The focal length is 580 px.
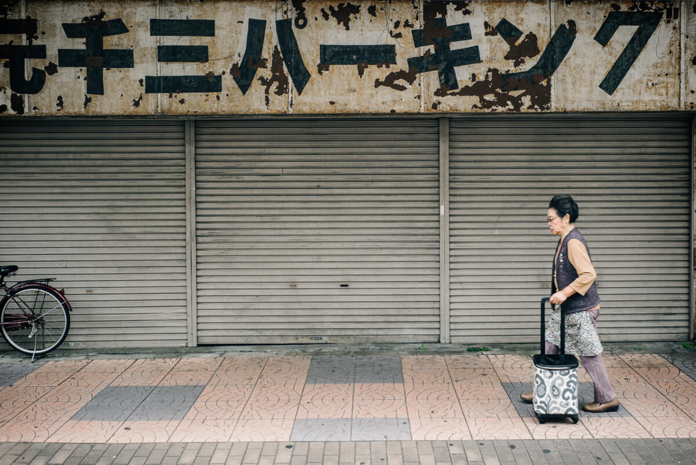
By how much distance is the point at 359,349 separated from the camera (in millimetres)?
7242

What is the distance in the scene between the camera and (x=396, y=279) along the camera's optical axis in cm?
744

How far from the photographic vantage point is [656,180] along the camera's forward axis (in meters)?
7.35

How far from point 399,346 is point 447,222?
1.69 metres

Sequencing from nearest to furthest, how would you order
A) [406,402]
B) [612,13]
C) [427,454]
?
[427,454]
[406,402]
[612,13]

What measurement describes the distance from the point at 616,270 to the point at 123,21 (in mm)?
6792

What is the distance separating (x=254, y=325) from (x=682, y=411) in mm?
4817

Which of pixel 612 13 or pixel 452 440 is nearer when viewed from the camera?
pixel 452 440

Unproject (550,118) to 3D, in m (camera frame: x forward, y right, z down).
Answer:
(7.32, 2.57, -1.45)

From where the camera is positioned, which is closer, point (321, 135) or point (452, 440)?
point (452, 440)

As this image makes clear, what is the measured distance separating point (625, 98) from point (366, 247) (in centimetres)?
355

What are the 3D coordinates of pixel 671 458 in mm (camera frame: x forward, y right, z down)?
(4305, 2412, 1685)

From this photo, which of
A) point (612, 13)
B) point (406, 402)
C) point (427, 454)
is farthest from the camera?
point (612, 13)

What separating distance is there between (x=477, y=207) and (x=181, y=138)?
153 inches

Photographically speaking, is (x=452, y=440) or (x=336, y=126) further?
(x=336, y=126)

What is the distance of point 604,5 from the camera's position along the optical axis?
6711mm

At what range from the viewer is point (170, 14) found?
674cm

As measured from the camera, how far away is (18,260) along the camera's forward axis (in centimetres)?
739

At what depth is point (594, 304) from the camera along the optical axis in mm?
5070

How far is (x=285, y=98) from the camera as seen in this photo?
6750 millimetres

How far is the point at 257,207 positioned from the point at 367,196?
142 centimetres

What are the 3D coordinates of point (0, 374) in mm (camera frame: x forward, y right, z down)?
(6512, -3917, 1600)

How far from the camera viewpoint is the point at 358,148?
738 centimetres
